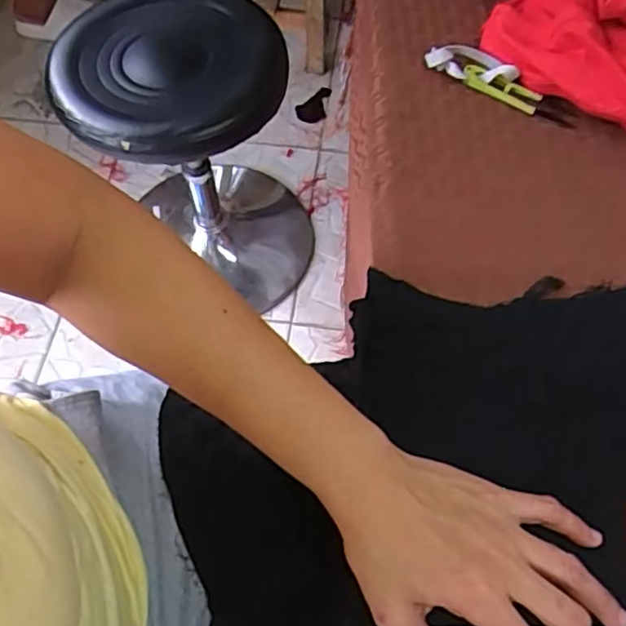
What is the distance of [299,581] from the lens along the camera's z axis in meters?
0.514

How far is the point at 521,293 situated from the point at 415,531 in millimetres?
189

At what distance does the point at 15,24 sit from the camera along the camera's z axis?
151.7cm

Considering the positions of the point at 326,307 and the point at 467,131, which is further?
the point at 326,307

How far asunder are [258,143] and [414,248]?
38.40 inches

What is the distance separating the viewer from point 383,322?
0.433 m

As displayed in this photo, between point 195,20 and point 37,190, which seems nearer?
point 37,190

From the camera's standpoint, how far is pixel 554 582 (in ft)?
1.122

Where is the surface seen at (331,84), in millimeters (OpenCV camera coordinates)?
(43, -527, 1472)

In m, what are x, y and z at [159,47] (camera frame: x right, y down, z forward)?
(-0.213, -0.368, 0.891)

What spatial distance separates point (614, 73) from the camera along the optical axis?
50.1cm

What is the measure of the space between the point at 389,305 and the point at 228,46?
0.590 meters

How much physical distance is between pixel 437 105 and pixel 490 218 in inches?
4.66

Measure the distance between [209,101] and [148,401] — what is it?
0.461 m

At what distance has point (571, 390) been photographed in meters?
0.407

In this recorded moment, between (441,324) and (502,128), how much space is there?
19.8 cm

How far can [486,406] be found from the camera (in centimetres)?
40.0

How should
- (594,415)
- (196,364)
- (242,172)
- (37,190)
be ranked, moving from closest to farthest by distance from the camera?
(37,190), (196,364), (594,415), (242,172)

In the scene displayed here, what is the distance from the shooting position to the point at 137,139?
31.61 inches

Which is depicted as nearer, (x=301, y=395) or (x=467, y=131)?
(x=301, y=395)

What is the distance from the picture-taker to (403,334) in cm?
42.7

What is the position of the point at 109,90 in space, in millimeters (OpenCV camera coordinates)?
(-270, -296, 857)

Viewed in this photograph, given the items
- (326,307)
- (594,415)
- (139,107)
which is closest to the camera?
(594,415)
